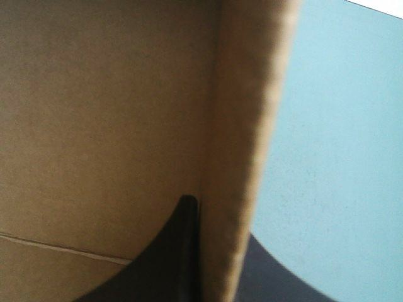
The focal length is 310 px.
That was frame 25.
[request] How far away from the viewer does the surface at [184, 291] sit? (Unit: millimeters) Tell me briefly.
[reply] I'd estimate 63 millimeters.
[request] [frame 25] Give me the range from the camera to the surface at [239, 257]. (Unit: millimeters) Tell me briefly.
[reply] The camera is 77 millimeters from the surface at [239, 257].
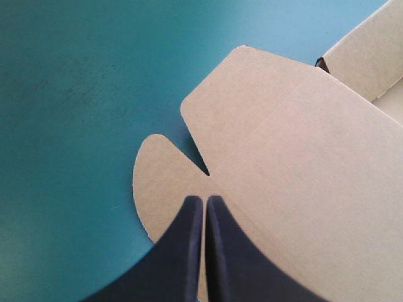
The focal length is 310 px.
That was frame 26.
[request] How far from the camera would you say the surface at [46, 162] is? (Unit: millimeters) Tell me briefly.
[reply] The surface at [46, 162] sits about 422 millimeters away.
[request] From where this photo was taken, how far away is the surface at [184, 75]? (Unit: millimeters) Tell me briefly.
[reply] It's about 492 millimeters away.
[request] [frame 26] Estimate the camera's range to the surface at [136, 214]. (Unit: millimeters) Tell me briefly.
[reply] It's roughly 387 millimeters from the lens.
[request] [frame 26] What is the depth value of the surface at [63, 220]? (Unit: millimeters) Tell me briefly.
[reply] About 384 millimeters.
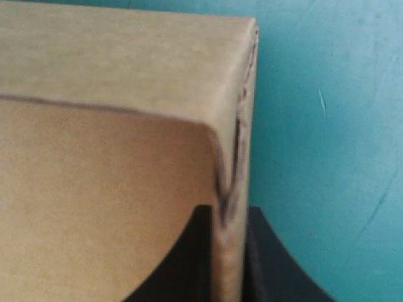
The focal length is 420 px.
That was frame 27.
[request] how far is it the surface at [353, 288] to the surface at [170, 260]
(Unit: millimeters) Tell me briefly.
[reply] It comes to 148 millimeters.
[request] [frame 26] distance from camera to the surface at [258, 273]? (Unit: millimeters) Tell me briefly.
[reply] Close to 71 millimeters.
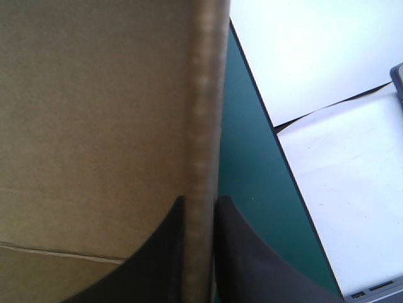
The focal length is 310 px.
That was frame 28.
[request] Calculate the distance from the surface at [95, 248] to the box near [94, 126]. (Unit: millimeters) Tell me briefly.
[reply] approx 75 millimeters
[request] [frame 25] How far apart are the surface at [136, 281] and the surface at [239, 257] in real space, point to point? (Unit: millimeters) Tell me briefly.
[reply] Approximately 26 millimeters.
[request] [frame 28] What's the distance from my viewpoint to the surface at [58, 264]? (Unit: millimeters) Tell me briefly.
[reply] Close to 192 millimeters.
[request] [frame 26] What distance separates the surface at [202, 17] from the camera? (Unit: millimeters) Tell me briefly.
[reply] Looks like 553 millimeters.
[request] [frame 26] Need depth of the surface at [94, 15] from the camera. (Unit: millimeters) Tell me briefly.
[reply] Somewhere near 563 millimeters.
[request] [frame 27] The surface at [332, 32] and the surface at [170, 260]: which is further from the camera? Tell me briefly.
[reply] Farther: the surface at [332, 32]
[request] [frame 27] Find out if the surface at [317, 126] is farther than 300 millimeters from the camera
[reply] nope
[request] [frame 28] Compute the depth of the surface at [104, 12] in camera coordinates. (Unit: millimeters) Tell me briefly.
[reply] Maybe 167 millimeters.
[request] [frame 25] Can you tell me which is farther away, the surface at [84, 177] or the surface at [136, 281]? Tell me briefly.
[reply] The farther one is the surface at [84, 177].
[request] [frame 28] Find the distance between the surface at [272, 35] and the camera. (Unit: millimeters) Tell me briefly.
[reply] Looks like 290 millimeters.
